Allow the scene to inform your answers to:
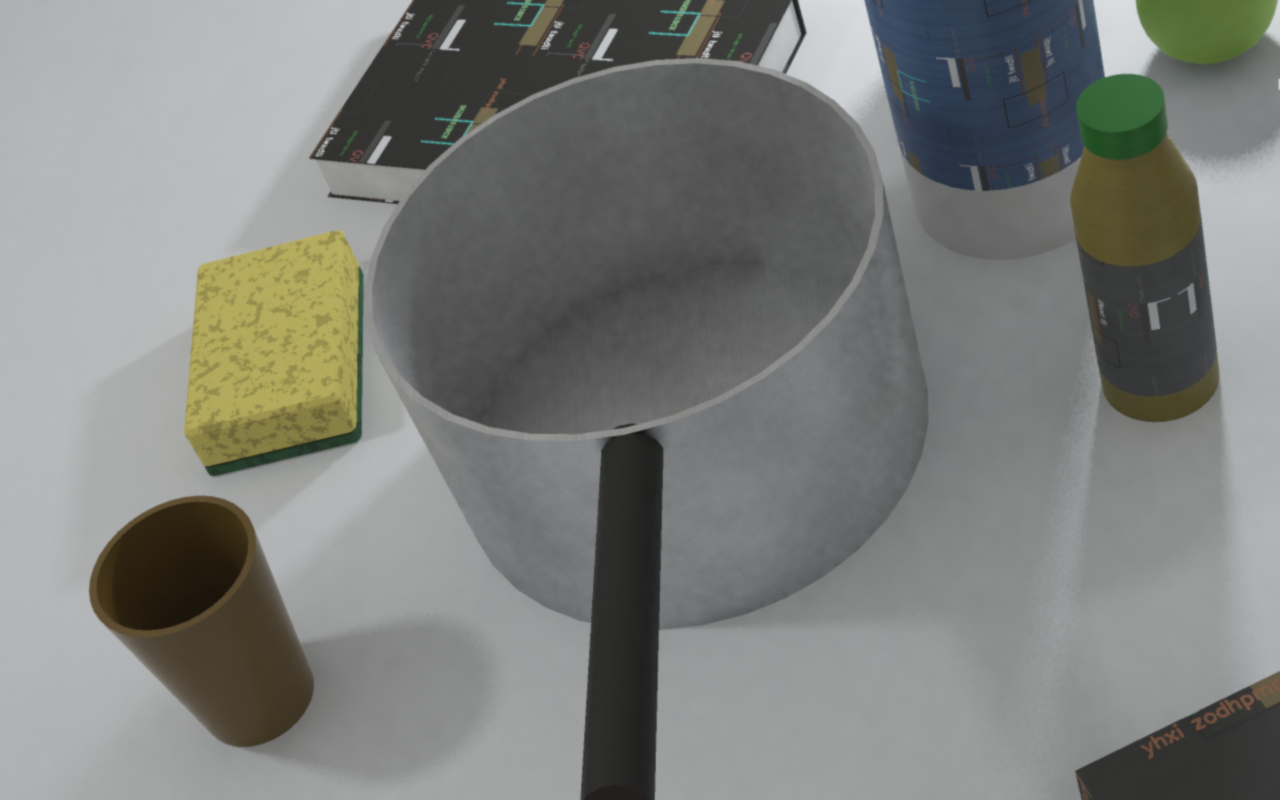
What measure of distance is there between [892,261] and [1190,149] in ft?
0.654

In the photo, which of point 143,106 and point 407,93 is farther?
point 143,106

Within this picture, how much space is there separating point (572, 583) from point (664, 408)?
0.109 m

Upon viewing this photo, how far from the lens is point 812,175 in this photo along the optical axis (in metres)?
0.937

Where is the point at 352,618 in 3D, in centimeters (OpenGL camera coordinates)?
(-11.5, -8.7, -93.2)

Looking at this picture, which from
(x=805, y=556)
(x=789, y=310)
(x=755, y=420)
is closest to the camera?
(x=755, y=420)

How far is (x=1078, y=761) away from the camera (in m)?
0.802

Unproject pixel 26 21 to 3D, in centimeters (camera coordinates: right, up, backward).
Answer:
(-33.9, 20.9, -128.7)

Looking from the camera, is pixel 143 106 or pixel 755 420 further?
pixel 143 106

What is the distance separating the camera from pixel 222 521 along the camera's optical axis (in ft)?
2.878

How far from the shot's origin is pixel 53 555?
39.37 inches

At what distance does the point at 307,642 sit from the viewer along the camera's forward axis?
929mm

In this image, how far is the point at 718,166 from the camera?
96.4 centimetres

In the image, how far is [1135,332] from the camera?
0.858 meters

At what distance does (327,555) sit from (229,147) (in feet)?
0.946

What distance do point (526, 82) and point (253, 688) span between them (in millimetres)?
349

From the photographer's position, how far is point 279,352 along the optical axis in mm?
1004

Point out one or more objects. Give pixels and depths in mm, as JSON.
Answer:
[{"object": "bottle", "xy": [1142, 254], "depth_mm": 827}, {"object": "pot", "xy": [645, 313], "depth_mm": 999}]
